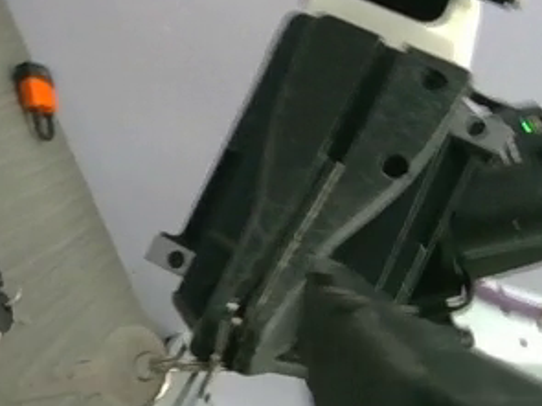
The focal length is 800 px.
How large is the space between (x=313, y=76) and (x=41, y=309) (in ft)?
1.467

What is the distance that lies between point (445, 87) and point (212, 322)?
0.112 m

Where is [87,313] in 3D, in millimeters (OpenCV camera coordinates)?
(-163, 97, 689)

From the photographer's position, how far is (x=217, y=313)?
0.563 feet

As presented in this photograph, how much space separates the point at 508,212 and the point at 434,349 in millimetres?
219

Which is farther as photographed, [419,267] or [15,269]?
[15,269]

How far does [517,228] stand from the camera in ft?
1.031

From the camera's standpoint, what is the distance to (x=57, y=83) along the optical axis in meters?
0.812

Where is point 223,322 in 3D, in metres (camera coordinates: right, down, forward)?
(-0.011, 0.025, 0.170)

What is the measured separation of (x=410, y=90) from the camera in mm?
238

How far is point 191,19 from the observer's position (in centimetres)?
78.2

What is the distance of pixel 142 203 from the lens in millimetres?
824

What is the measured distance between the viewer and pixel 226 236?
9.41 inches

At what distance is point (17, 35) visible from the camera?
0.754 m

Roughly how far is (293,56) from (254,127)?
0.083 ft

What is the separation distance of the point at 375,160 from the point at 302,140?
21mm

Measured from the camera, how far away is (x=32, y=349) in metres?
0.584

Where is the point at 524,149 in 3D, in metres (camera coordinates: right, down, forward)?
(0.096, -0.021, 0.319)

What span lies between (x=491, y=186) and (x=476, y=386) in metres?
0.228
